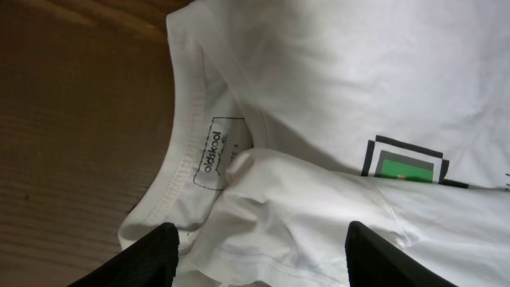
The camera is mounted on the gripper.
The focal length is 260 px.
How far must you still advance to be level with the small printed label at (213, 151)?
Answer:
11.1 cm
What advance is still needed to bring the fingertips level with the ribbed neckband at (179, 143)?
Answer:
10.9 cm
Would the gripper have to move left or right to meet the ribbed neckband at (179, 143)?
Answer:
Left
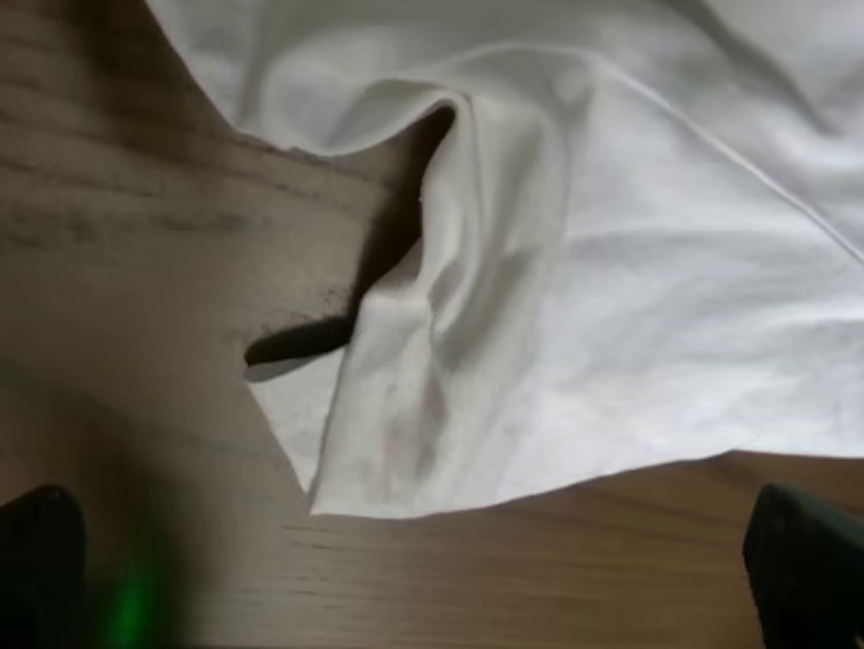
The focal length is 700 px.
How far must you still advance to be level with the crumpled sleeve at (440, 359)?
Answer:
6.3 cm
